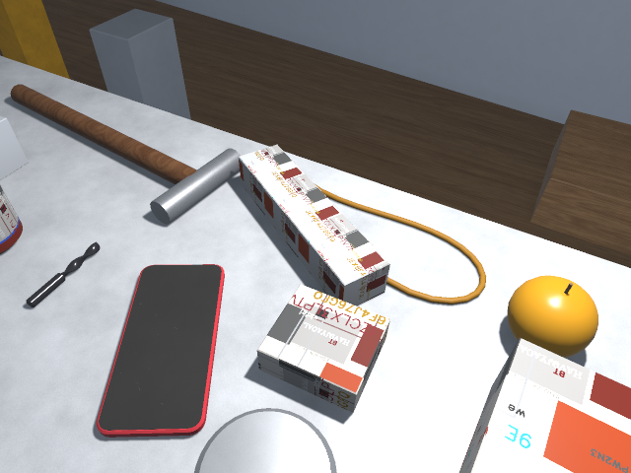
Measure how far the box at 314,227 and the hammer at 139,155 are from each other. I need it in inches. Estimated: 9.0 inches.
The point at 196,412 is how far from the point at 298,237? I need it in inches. I'd say 6.6 inches.
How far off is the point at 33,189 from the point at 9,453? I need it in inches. roughly 11.4 inches
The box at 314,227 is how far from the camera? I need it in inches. The depth is 16.7 inches.
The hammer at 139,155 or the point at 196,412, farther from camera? My answer is the hammer at 139,155.
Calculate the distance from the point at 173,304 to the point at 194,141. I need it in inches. My estimate is 9.9 inches.
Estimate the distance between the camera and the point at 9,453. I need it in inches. It's roughly 12.6 inches from the lens.
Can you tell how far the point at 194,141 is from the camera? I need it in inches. I'd say 22.9 inches.
